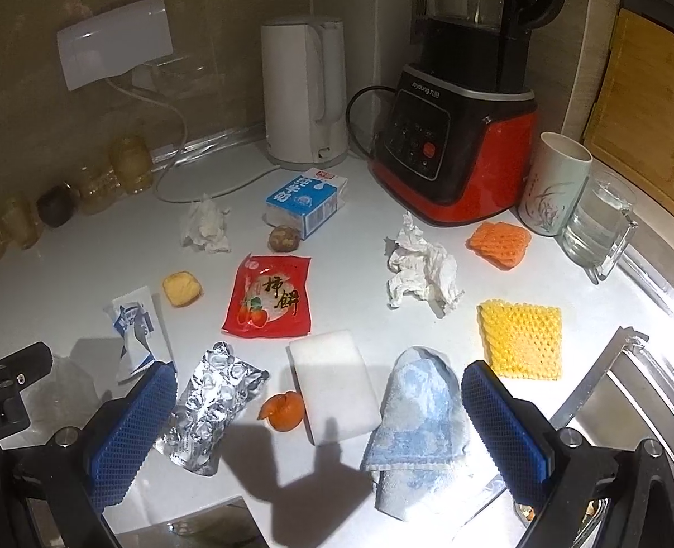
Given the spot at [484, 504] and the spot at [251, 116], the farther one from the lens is the spot at [251, 116].
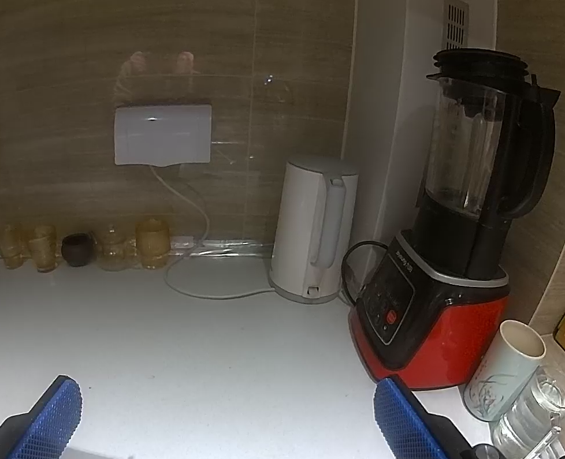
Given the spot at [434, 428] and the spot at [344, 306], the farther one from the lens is the spot at [344, 306].
